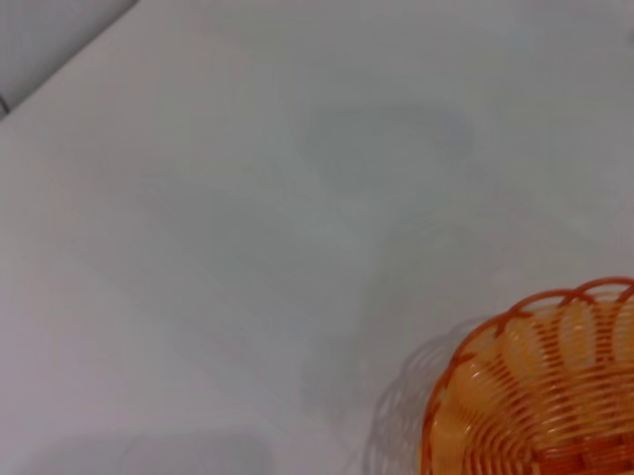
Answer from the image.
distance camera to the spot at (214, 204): 34.2 centimeters.
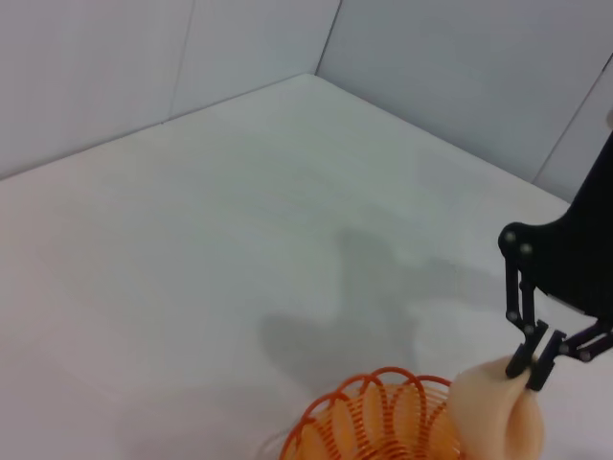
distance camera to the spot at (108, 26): 51.0 centimeters.
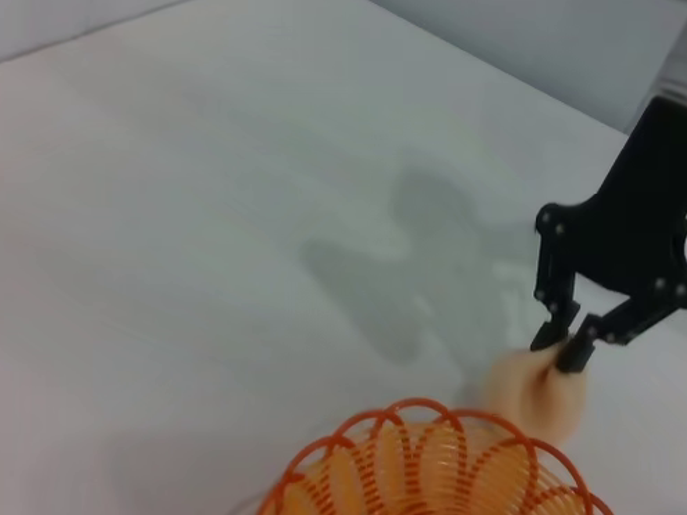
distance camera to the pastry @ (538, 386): 46.3 centimeters.
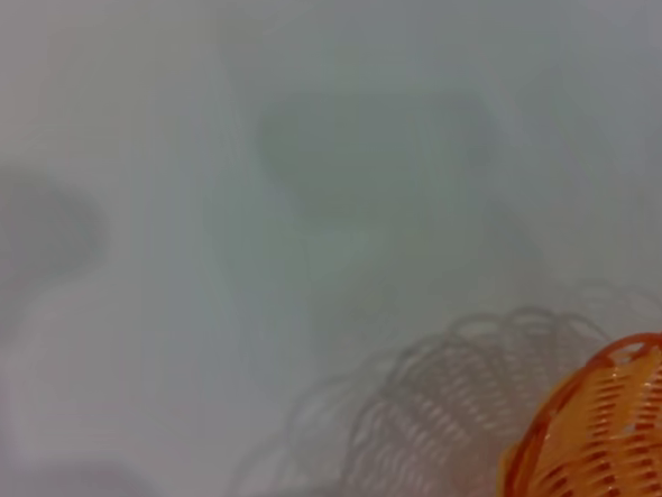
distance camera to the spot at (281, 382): 22.6 centimeters.
